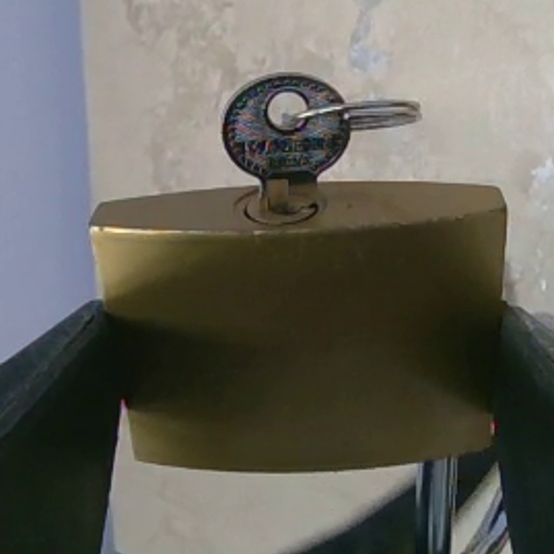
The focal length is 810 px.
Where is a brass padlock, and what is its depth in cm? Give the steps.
Location: (307, 322)
Edge pixels: (99, 272), (501, 272)
Size in pixels = 501 − 99 = 402 px
Physical size ≈ 6.6 cm
Distance = focal length × physical size ÷ size in pixels = 810 × 6.6 ÷ 402 = 13.3 cm
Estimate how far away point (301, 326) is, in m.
0.133
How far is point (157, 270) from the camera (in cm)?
13.1
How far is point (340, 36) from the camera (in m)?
0.488
